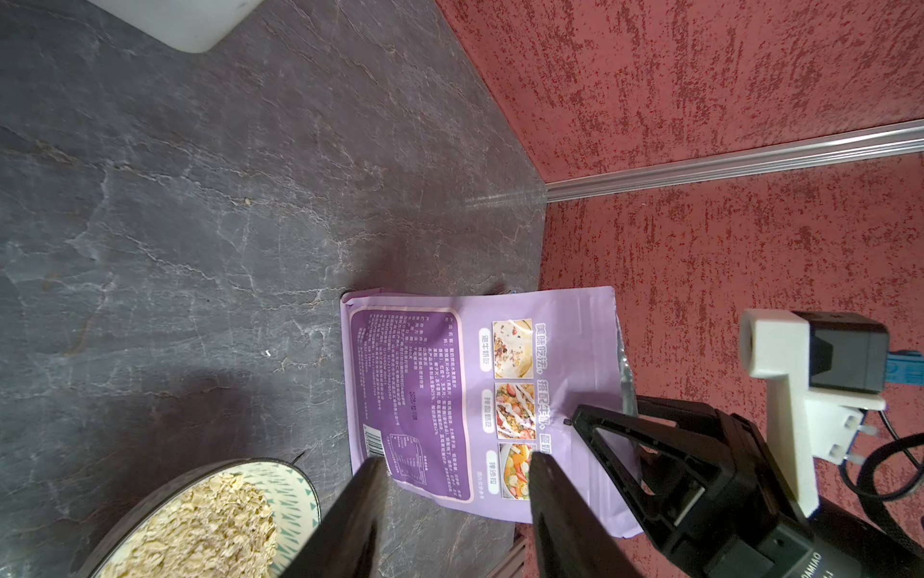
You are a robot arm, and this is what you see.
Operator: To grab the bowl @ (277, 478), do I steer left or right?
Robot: Left, as far as I can tell.
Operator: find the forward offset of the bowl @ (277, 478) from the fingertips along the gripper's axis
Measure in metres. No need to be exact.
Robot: About 0.07m.
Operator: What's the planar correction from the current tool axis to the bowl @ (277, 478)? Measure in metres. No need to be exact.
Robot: You'd move 0.11m left and 0.10m down.
